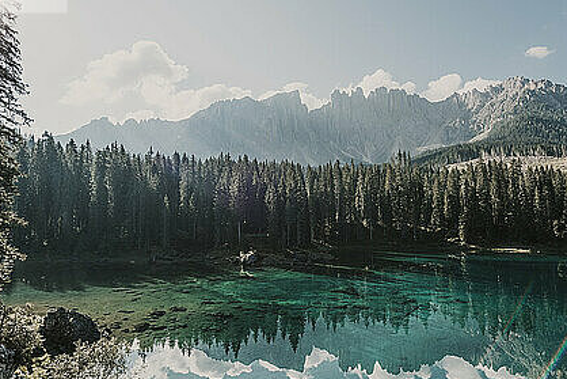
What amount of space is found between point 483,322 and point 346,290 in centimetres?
1881

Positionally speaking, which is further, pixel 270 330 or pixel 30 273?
pixel 30 273

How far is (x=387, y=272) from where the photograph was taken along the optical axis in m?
69.7

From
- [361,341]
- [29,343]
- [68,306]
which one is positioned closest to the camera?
[29,343]

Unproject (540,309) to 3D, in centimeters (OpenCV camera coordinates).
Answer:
(2818, 1314, 4404)

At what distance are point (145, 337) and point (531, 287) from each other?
174 feet

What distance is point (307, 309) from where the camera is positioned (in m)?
43.0

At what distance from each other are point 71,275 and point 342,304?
47092mm

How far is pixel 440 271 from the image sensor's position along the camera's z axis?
72.2 meters

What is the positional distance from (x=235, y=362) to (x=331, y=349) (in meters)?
7.77

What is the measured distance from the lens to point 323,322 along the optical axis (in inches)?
1495

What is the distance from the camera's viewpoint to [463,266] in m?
77.9

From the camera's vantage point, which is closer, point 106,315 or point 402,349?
point 402,349

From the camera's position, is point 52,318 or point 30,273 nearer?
point 52,318

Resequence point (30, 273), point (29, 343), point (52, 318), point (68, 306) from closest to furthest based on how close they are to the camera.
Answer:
1. point (29, 343)
2. point (52, 318)
3. point (68, 306)
4. point (30, 273)

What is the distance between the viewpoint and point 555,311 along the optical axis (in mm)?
42788

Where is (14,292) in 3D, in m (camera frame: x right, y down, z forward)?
(-34.03, 13.05, 48.15)

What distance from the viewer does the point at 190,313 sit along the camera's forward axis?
131ft

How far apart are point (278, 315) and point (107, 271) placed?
44.5 meters

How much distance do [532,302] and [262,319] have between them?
32688 mm

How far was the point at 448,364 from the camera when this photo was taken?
2770cm

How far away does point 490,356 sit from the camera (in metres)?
29.4

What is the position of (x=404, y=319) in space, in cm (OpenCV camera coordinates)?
(1203, 1299, 3942)
